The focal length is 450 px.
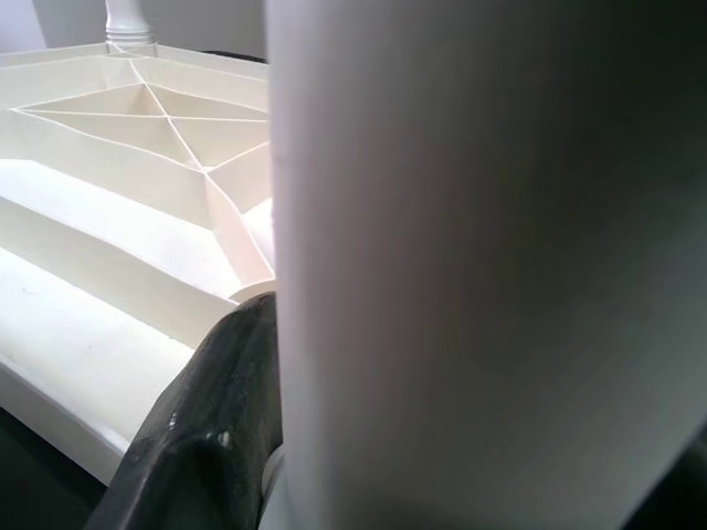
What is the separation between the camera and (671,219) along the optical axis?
48mm

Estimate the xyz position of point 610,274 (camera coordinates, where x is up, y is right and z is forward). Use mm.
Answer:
(-2, 30, 51)

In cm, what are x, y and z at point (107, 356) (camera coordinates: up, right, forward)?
(-3.1, -7.8, 14.1)

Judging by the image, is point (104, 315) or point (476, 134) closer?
point (476, 134)

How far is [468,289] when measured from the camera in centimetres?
5.4

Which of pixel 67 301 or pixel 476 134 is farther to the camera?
pixel 67 301

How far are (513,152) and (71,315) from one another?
0.16 m

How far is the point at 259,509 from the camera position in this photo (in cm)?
6.4

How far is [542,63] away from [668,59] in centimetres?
1.1

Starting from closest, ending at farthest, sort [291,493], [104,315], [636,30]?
[636,30]
[291,493]
[104,315]

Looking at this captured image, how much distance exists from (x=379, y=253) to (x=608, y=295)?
0.03 metres

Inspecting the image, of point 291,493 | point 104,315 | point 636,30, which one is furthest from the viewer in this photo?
point 104,315

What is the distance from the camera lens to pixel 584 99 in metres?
0.04

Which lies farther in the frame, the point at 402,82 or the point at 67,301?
the point at 67,301

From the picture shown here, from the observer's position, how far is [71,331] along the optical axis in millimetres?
149

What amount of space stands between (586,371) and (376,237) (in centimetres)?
3.2

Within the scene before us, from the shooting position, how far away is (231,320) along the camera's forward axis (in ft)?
0.25

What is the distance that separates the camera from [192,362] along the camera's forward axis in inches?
2.68

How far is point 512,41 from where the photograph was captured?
44 millimetres

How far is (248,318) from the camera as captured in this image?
0.07 metres

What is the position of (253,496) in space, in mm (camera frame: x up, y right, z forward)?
(-34, -14, 62)
